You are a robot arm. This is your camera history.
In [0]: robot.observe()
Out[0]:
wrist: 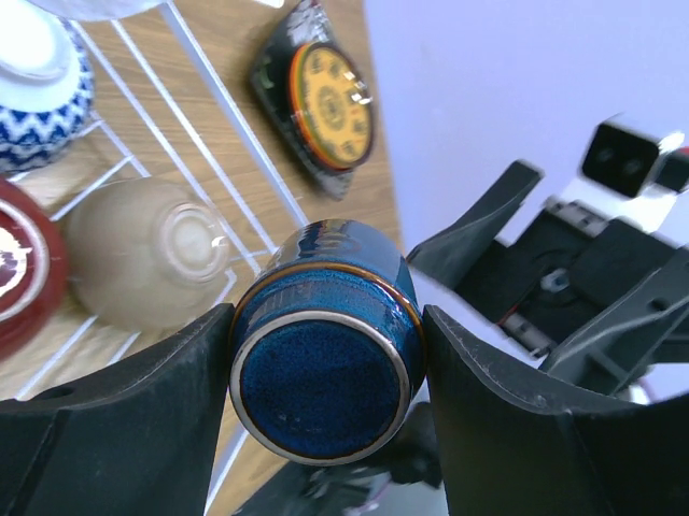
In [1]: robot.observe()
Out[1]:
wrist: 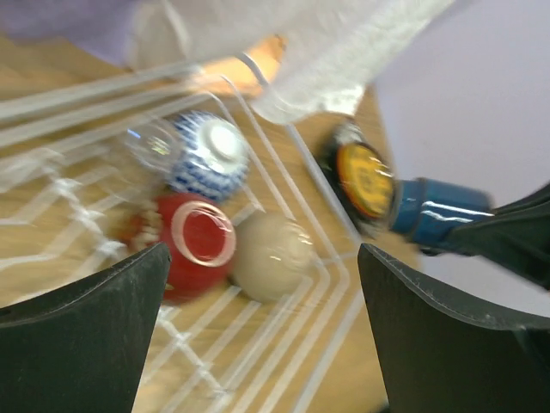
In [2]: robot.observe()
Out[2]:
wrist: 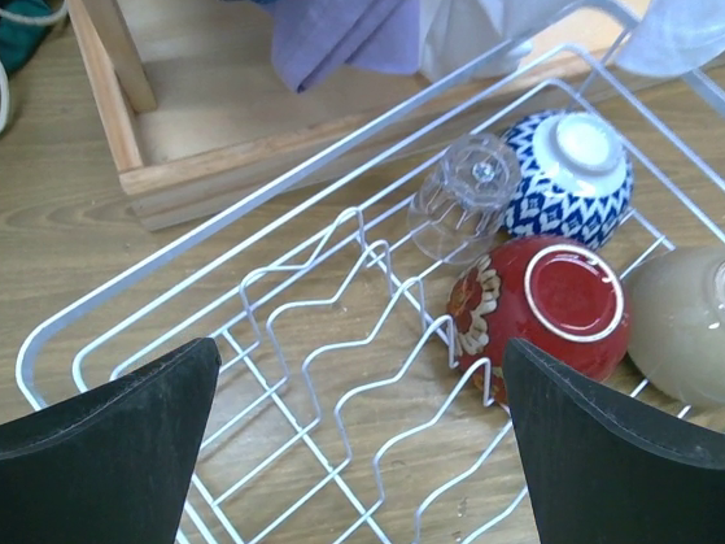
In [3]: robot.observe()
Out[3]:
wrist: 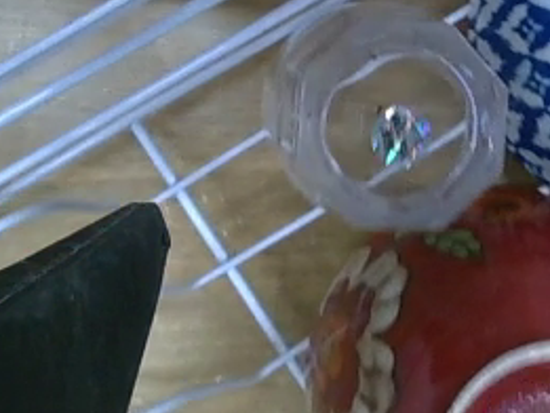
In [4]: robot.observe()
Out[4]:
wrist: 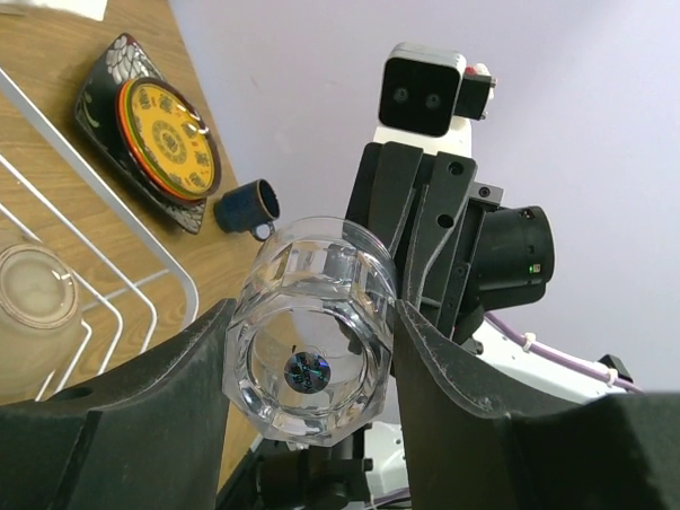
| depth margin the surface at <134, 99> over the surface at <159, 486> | 15.9in |
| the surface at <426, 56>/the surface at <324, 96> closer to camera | the surface at <426, 56> |
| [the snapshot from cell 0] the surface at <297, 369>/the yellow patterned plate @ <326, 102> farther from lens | the yellow patterned plate @ <326, 102> |
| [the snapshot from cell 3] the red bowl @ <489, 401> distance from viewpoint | 7.4in |
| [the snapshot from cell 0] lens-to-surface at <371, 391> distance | 4.5in |
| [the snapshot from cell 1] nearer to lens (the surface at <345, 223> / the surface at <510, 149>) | the surface at <345, 223> |
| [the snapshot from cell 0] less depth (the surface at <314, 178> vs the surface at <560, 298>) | the surface at <560, 298> |
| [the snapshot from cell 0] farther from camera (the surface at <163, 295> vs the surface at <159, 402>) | the surface at <163, 295> |
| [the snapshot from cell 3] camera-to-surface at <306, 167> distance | 7.0in |
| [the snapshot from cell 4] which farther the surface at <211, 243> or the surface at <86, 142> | the surface at <211, 243> |
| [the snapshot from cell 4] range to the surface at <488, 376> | 3.3in |
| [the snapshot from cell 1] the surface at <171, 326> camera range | 13.5in |
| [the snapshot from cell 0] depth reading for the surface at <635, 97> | 22.4in |
